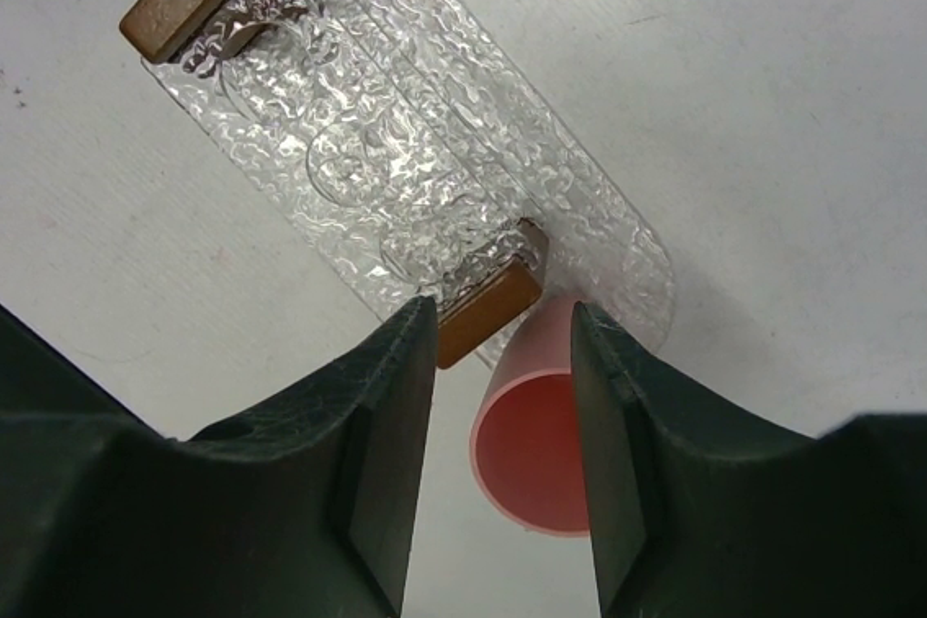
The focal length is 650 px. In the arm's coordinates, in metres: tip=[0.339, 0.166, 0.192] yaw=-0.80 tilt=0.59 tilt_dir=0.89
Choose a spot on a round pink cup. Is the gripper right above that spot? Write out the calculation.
Round pink cup: at (525, 450)
Where the gripper would land: (533, 168)
Gap right in the picture ≈ 0.002 m
Gap up in the picture ≈ -0.115 m
Picture right, in the arm's axes = (cos(yaw), sin(yaw)) = (cos(-0.80), sin(-0.80)) = (0.697, -0.717)
Picture up, in the arm's axes = (-sin(yaw), cos(yaw)) = (0.717, 0.697)
Move = gap right × picture right + gap up × picture up = 0.002 × (0.697, -0.717) + (-0.115) × (0.717, 0.697) = (-0.081, -0.082) m
Target = tip + move = (0.339, 0.166) + (-0.081, -0.082) = (0.258, 0.084) m
Distance to move = √((-0.081)² + (-0.082)²) = 0.115 m
Lined up (within 0.02 m)? 0.115 ≥ 0.02, so no
